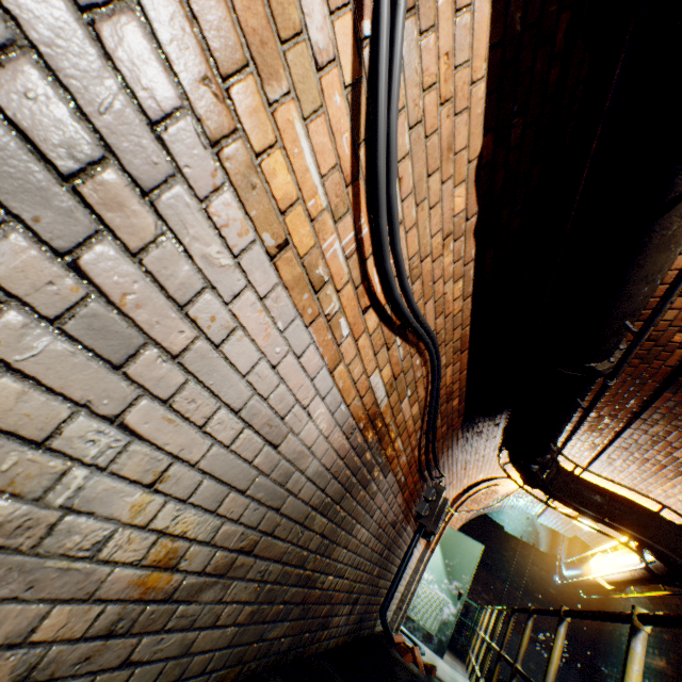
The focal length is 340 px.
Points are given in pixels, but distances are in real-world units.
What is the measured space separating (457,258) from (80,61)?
180 centimetres

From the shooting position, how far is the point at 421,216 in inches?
60.6

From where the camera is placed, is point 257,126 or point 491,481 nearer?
point 257,126

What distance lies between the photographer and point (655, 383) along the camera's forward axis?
12.3ft

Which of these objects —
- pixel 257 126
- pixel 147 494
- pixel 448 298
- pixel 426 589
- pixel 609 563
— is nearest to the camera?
pixel 257 126

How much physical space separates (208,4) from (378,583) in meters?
4.65

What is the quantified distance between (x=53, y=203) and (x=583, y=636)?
15952mm

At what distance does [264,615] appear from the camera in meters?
1.69

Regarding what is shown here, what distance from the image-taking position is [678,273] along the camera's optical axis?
159 cm

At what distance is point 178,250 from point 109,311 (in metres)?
0.19

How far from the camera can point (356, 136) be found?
106cm

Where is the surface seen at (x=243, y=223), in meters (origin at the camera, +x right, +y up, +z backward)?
(-0.24, 0.29, -0.85)

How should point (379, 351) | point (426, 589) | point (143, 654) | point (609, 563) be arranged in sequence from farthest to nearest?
point (426, 589)
point (609, 563)
point (379, 351)
point (143, 654)

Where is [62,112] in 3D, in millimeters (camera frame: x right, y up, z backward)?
(-429, 352, -525)

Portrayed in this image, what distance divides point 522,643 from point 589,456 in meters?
3.48

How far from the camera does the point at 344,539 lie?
2.33 m

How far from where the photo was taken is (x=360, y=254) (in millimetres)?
1304

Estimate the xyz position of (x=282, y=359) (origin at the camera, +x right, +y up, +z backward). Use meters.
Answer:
(-0.20, -0.06, -1.16)

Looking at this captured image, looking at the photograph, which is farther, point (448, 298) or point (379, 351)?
point (448, 298)

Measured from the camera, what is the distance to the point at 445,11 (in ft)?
3.62

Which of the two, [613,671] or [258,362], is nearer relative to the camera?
[258,362]

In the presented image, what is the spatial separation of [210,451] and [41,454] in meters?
0.43

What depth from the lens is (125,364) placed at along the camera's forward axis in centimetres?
73
